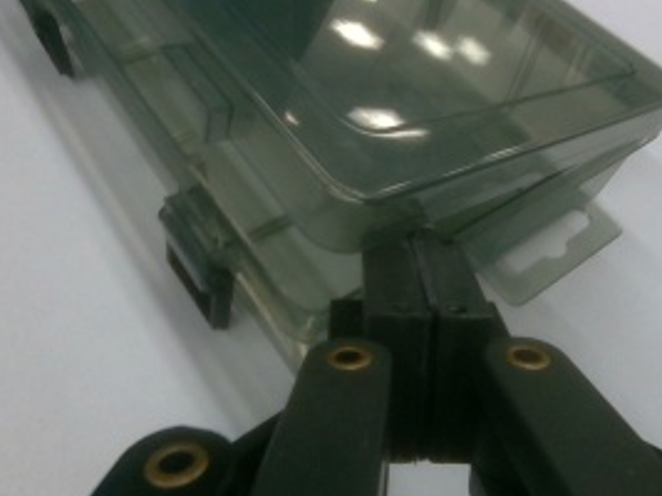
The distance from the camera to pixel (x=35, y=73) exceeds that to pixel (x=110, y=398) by 2.4 inches.
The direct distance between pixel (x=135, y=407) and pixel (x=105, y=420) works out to 0.3 inches.
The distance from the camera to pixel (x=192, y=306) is 5.9 inches.
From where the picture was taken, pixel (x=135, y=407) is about 5.3 inches away.
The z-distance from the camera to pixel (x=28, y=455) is 5.0 inches.
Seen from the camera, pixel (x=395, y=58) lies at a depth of 8.3 inches.
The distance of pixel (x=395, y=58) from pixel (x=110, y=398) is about 6.2 inches.
